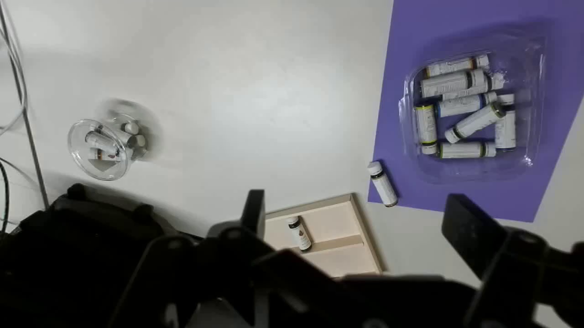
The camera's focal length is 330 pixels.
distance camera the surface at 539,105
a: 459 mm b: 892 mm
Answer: a
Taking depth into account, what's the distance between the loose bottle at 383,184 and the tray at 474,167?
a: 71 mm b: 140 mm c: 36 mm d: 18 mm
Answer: b
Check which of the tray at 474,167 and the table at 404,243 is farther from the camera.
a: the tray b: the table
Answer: b
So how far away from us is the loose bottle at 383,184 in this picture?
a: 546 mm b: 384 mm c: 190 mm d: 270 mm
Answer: a
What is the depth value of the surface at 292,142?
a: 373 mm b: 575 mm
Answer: b
